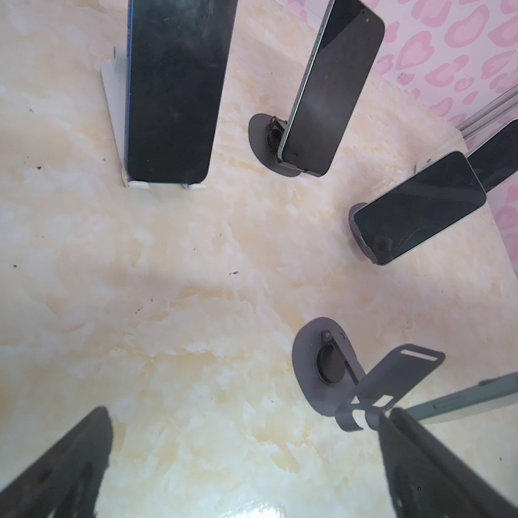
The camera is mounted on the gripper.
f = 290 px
Which of the white stand at 114,69 and the dark grey phone stand at 338,387 is closer to the fingertips of the robot arm?
the dark grey phone stand
